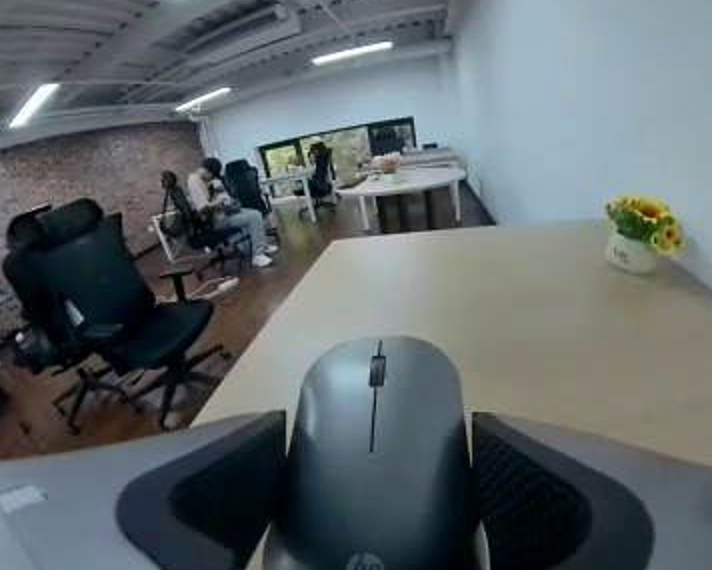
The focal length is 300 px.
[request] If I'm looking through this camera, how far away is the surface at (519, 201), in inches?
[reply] 79.8
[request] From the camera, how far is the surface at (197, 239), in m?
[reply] 3.166
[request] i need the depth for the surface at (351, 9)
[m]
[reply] 3.418
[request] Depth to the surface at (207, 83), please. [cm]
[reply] 532.5
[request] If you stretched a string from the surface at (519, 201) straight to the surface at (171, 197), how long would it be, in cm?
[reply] 337.5
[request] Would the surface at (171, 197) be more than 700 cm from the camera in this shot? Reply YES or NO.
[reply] NO
